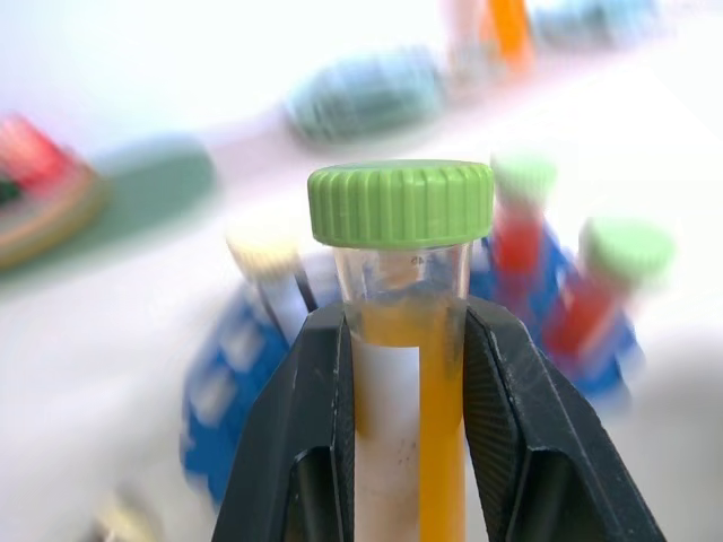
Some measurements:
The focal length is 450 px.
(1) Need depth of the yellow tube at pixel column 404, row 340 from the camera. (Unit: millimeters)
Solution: 78 millimeters or so.
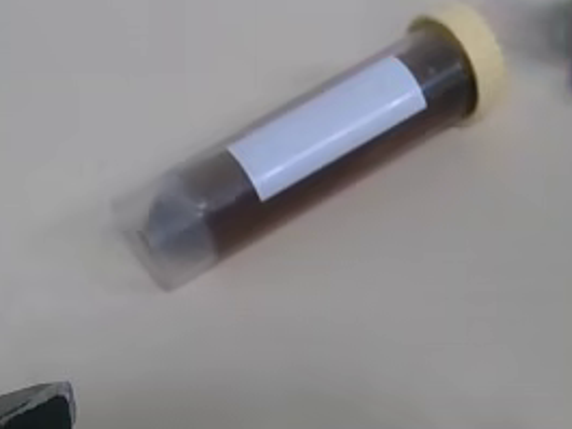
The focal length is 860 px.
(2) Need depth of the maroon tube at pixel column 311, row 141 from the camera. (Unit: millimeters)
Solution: 233 millimeters or so.
